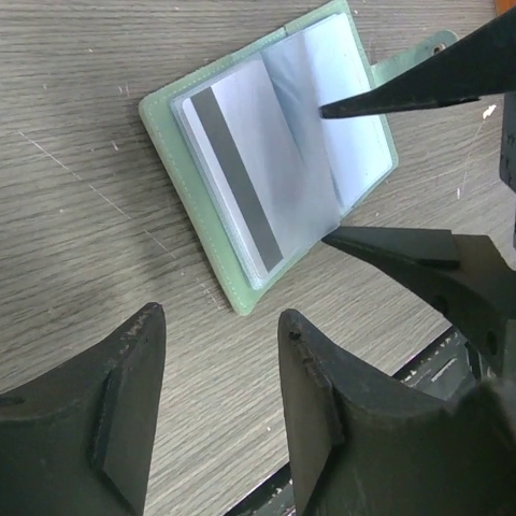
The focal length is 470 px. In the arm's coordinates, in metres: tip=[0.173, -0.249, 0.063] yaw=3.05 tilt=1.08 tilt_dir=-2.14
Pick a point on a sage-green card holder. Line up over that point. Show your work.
Sage-green card holder: pixel (366, 161)
Going straight down, the gripper lands at: (141, 307)
Offset right in the picture: about 0.135 m
Offset up in the picture: about 0.077 m
Picture right, in the arm's axes = (cos(yaw), sin(yaw)) = (cos(3.05), sin(3.05)) = (-0.996, 0.091)
Picture up, in the arm's axes = (-sin(yaw), cos(yaw)) = (-0.091, -0.996)
Move = offset right * picture right + offset up * picture up = 0.135 * (-0.996, 0.091) + 0.077 * (-0.091, -0.996) = (-0.141, -0.064) m
New position = tip + move = (0.173, -0.249) + (-0.141, -0.064) = (0.032, -0.313) m
Distance to move = sqrt((-0.141)^2 + (-0.064)^2) = 0.155 m
Lined up before the move (within 0.02 m)? 0.155 >= 0.02, so no
